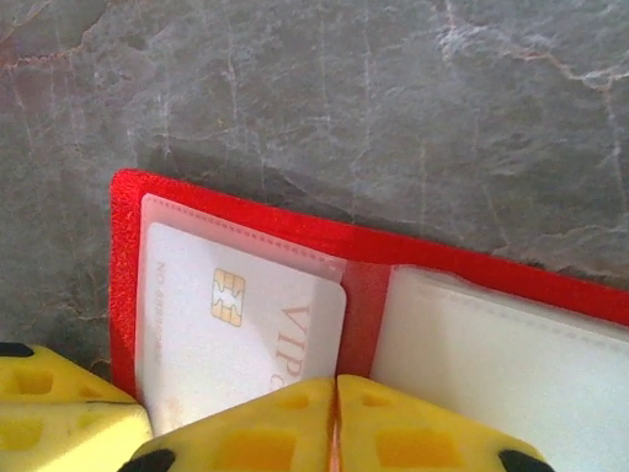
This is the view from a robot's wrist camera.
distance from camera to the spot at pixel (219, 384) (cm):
11.1
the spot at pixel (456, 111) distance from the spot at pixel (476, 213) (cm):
1.9
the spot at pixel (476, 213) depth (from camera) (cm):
8.6
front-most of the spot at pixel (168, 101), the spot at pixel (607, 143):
spot at pixel (607, 143)
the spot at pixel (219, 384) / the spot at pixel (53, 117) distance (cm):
9.4
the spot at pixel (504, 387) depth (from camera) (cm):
8.1
